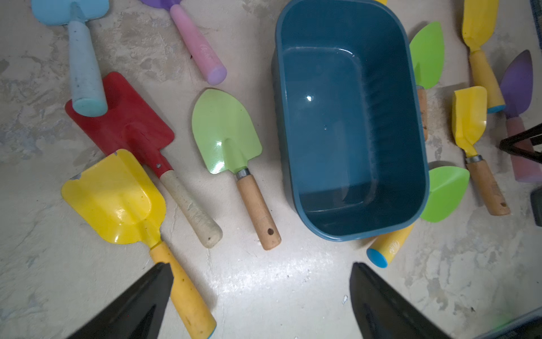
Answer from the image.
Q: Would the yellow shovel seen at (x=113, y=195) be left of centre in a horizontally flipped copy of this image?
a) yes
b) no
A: b) no
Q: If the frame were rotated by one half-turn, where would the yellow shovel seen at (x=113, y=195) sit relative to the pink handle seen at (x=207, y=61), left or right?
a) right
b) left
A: a) right
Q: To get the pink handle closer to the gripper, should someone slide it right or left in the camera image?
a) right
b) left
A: a) right
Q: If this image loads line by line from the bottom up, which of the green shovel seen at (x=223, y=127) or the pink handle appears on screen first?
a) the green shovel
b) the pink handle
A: a) the green shovel
